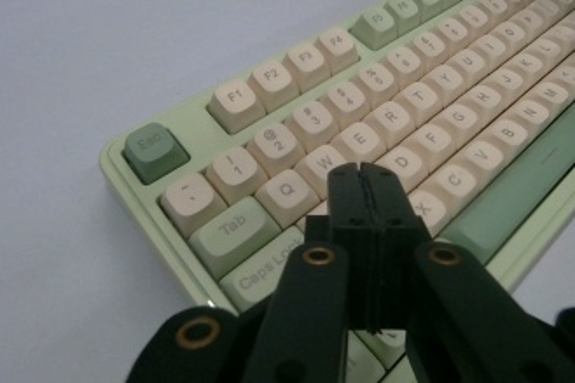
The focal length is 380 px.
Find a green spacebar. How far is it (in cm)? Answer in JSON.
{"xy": [491, 217], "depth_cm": 14.0}
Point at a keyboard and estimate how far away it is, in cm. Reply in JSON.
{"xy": [488, 84], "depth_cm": 18.0}
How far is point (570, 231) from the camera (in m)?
0.169
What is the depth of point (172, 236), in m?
0.131
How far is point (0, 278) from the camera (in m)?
0.148
